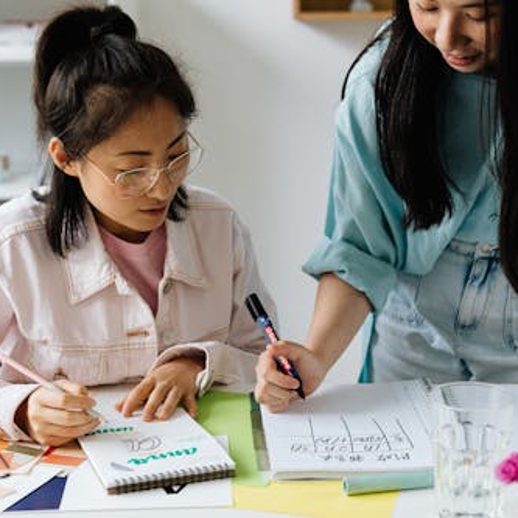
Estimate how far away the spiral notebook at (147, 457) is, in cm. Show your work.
Endpoints: (86, 457), (215, 437)
Physical size ≈ 14.6 cm
Size in the image = √((215 − 86)² + (457 − 437)²) = 131 px
Focal length ≈ 980 px
Distance = focal length × physical size / size in the image = 980 × 14.6 / 131 = 109.2 cm
